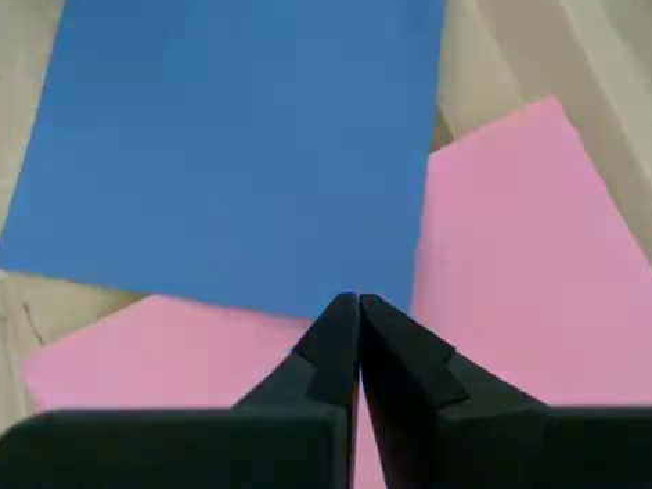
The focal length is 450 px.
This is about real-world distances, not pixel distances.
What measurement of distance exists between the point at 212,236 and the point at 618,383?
0.730ft

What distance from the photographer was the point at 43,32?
270 mm

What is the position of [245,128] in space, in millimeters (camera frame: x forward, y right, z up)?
(254, -46, 66)

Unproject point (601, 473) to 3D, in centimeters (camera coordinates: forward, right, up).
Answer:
(3.6, 2.2, -1.8)

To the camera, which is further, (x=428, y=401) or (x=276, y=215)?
(x=276, y=215)

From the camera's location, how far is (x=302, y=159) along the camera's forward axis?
0.817 ft

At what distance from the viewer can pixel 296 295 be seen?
0.239 m

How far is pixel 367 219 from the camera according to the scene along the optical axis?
243 mm

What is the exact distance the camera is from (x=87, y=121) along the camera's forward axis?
26.0 cm

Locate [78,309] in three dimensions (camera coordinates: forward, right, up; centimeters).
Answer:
(24.3, -13.7, -3.6)

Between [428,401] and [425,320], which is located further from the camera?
[425,320]

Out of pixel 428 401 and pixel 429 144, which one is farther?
pixel 429 144

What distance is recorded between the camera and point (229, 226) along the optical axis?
0.246m

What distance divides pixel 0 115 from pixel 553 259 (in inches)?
12.85

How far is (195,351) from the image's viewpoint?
23.7cm

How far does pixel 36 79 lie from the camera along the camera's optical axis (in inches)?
10.45

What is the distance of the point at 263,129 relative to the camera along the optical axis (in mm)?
253

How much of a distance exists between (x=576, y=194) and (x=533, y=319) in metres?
0.071

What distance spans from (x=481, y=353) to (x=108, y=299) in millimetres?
201

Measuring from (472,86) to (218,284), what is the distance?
179 mm

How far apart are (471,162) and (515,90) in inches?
1.93
